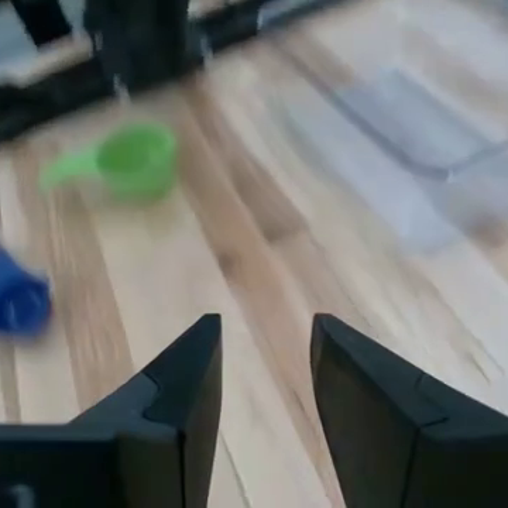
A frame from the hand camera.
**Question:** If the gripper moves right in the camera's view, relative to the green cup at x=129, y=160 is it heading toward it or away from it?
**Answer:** Away from it.

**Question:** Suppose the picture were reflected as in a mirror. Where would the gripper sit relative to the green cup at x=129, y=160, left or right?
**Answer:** Left.

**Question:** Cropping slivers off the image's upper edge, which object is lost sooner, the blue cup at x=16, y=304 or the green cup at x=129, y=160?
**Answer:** The green cup.

